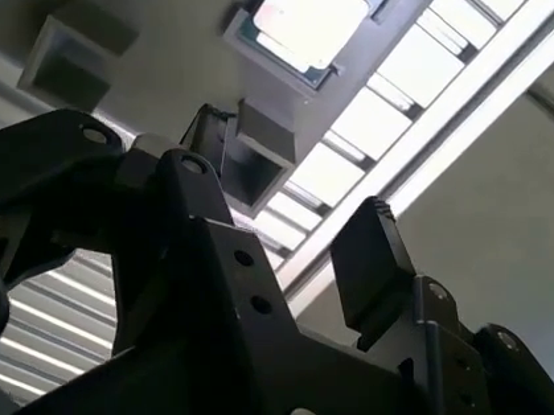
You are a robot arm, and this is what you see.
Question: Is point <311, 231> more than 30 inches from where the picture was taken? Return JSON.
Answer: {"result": false}

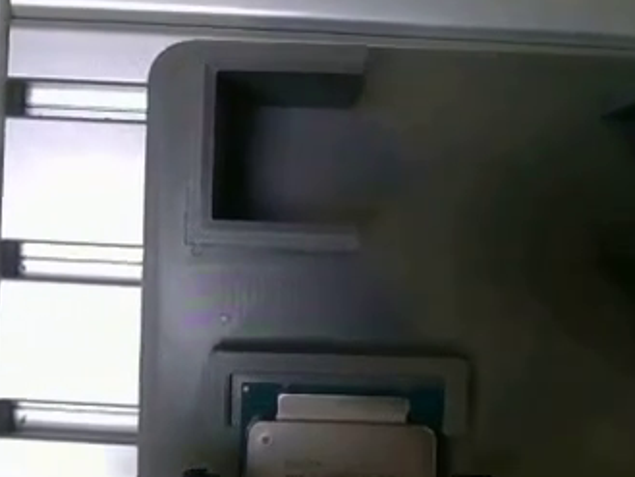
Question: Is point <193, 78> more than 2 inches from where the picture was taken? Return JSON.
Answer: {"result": true}

